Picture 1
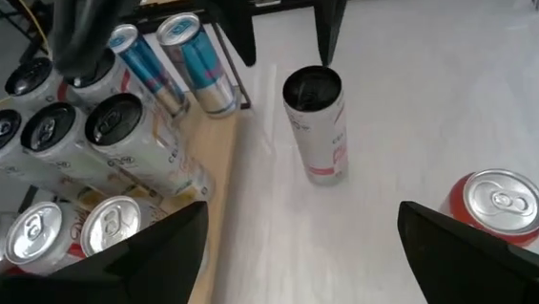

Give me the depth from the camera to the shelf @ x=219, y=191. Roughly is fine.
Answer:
378 mm
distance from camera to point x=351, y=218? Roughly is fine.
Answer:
373 mm
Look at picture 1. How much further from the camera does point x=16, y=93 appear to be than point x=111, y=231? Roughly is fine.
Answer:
75 mm
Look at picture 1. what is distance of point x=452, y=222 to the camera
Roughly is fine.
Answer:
84 mm
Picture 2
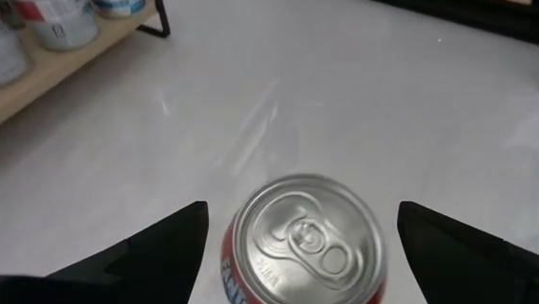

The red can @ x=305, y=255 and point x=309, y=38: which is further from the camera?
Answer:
point x=309, y=38
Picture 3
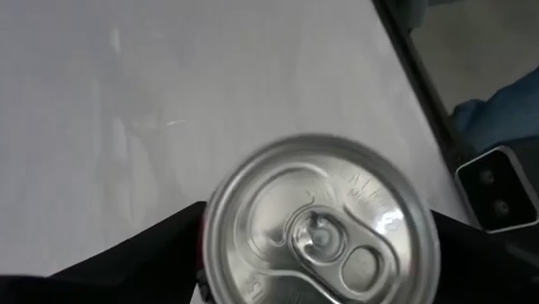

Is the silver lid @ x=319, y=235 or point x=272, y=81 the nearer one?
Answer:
the silver lid @ x=319, y=235
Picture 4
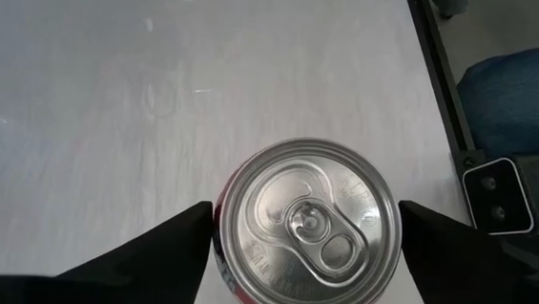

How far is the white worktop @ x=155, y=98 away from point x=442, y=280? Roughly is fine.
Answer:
230 mm
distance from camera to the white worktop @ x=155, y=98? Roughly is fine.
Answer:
247 mm
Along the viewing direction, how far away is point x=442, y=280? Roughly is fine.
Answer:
78 mm
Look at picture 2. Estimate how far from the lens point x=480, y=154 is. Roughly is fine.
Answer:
296 mm
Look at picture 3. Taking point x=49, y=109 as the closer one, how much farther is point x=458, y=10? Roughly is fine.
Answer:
1117 mm
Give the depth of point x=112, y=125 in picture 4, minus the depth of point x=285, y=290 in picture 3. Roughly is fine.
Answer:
173 mm
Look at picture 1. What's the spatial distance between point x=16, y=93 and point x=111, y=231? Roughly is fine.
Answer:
199 mm
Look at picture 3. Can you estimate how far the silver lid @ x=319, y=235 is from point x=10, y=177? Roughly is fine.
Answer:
229 mm
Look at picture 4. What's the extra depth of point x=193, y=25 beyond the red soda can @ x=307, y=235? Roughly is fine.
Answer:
182 mm
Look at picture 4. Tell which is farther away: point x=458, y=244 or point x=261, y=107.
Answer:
point x=261, y=107
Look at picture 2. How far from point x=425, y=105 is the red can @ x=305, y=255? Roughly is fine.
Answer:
291 mm
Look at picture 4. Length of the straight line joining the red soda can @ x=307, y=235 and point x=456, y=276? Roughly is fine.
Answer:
38 mm
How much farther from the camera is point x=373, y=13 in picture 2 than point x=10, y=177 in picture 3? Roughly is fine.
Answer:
241 mm
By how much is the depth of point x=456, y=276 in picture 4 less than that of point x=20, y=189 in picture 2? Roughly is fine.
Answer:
182 mm
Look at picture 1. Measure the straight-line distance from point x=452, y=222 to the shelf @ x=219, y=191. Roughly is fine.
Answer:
315 mm
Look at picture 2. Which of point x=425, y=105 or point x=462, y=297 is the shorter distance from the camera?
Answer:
point x=462, y=297
